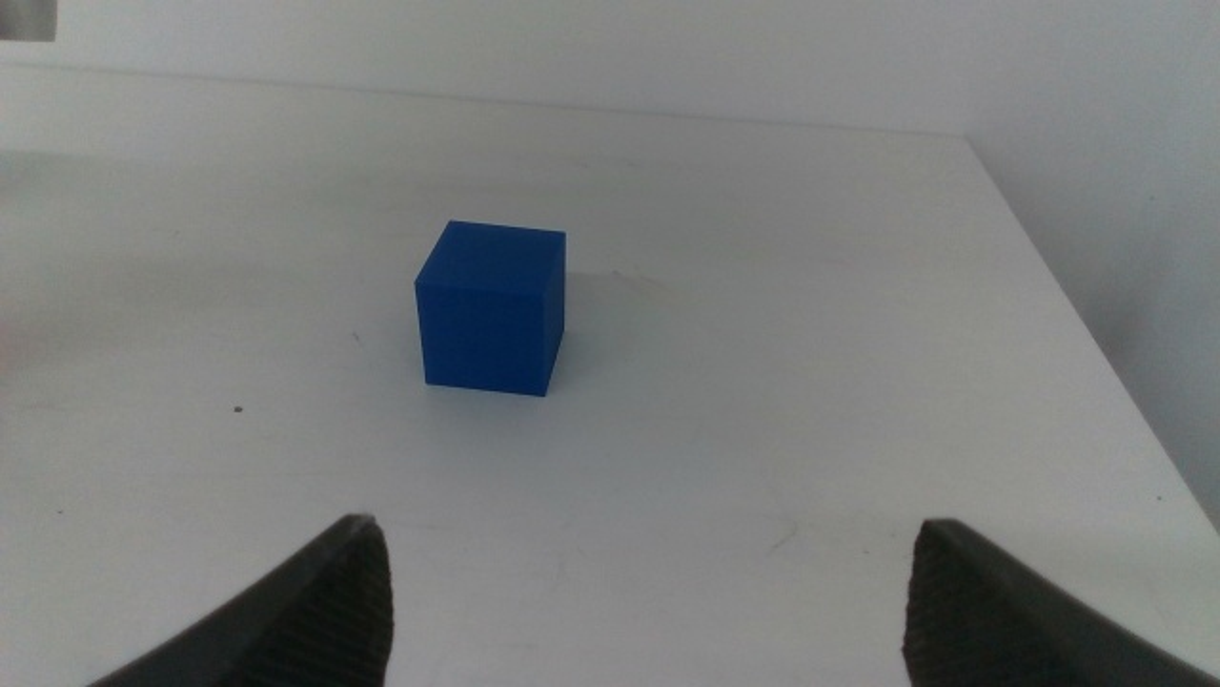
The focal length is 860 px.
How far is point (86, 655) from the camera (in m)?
0.260
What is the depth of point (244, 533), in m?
0.301
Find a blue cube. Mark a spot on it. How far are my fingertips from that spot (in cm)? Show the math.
Where the fingertips would meet: pixel (658, 571), depth ≈ 11.9 cm
Blue cube: pixel (492, 308), depth ≈ 34.1 cm
Ahead = object depth − fingertip depth = 34.1 − 11.9 = 22.2 cm
Right of the fingertips ≈ -5.3 cm
Down from the fingertips ≈ -4.5 cm
Total distance = √(ahead² + right² + down²) = √(22.2² + (-5.3)² + (-4.5)²) = 23.3 cm
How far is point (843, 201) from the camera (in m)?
0.539
